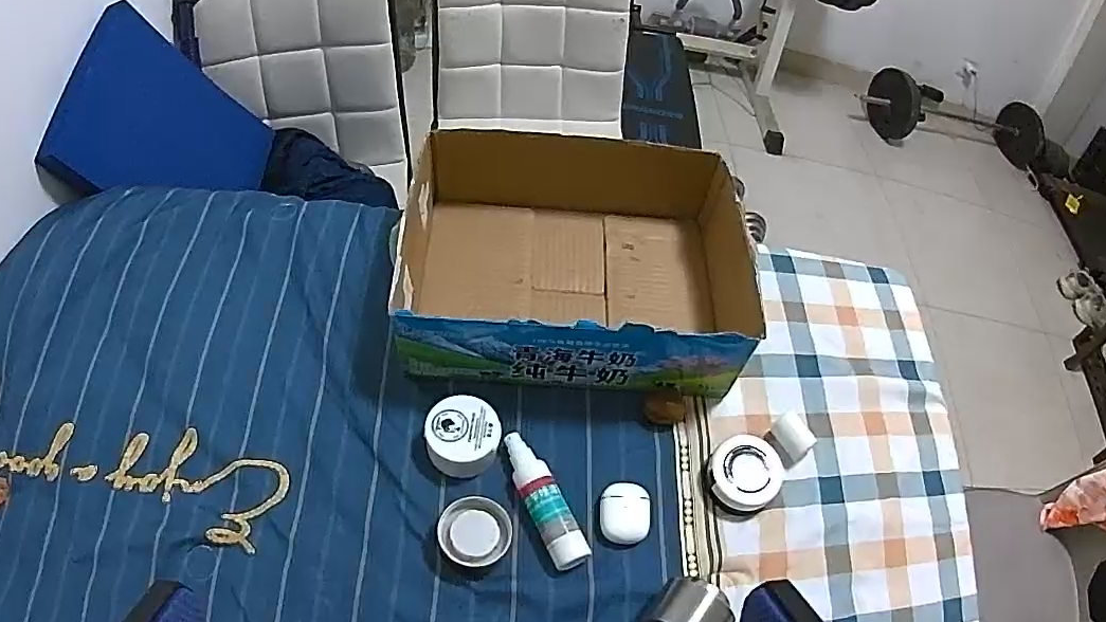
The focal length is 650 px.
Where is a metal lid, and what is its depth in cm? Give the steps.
Pixel: (477, 532)
Edges: (436, 533), (513, 533)
Apparent size = 513 − 436 = 77 px
True size ≈ 6.5 cm
Depth = focal length × true size / apparent size = 650 × 6.5 / 77 = 54.9 cm
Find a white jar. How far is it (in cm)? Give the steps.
Pixel: (463, 432)
Edges: (463, 395), (463, 477)
Apparent size = 477 − 395 = 82 px
True size ≈ 7.3 cm
Depth = focal length × true size / apparent size = 650 × 7.3 / 82 = 57.9 cm
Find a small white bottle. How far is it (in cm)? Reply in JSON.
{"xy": [793, 435], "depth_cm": 57.1}
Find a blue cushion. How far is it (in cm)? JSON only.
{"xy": [144, 109], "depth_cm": 81.0}
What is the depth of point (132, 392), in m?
0.607
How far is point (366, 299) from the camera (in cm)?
67.0
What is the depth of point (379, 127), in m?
1.149
